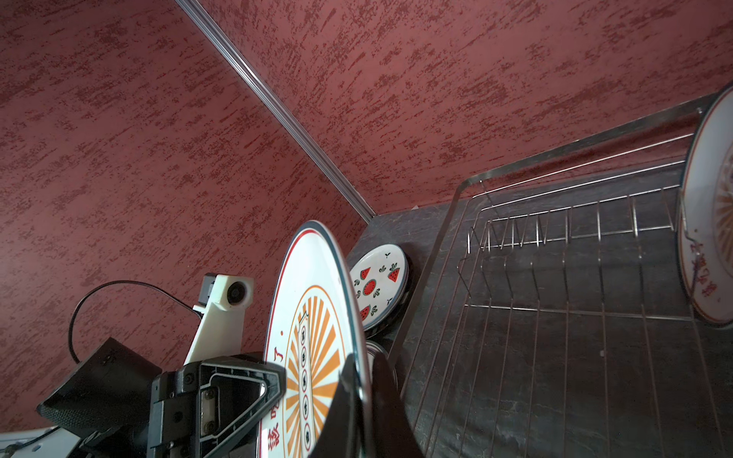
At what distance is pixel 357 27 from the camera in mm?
492

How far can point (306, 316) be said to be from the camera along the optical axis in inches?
6.66

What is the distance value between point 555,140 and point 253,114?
76.5 cm

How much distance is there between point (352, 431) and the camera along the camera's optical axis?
6.5cm

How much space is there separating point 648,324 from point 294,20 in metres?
0.733

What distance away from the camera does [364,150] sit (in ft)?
2.438

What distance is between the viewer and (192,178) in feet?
2.238

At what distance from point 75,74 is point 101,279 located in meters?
0.431

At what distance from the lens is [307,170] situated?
0.867 m

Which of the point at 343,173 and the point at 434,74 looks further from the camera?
the point at 343,173

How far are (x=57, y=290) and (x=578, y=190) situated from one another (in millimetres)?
1019

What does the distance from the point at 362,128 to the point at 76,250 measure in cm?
69.6

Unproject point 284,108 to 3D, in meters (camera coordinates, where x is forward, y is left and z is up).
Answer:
(0.806, 0.243, 0.340)

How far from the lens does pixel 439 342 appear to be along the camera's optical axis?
0.401 meters

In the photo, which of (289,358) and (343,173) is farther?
(343,173)

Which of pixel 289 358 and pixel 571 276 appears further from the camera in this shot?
pixel 571 276

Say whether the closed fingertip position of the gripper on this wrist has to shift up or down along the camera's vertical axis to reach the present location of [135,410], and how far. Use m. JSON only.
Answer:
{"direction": "down", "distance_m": 0.108}

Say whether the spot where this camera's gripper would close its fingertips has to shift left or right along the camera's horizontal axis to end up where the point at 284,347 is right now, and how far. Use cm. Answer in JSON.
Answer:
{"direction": "left", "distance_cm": 6.0}

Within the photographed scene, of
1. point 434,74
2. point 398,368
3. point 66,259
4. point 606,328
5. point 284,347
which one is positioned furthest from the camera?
point 66,259

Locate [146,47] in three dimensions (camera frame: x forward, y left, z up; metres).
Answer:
(0.643, 0.542, 0.414)

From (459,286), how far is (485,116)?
0.297 metres

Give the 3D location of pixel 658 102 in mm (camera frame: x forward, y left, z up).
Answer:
(343, -397, 152)

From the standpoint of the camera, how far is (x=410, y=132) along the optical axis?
604 mm

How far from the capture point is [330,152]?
848 mm

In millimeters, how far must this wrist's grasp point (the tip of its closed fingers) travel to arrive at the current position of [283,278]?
126

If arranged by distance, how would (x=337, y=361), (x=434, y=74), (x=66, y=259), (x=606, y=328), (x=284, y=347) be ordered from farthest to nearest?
(x=66, y=259) → (x=434, y=74) → (x=606, y=328) → (x=284, y=347) → (x=337, y=361)

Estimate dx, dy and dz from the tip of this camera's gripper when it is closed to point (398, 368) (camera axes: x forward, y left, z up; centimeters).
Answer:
(33.5, -6.0, -17.3)
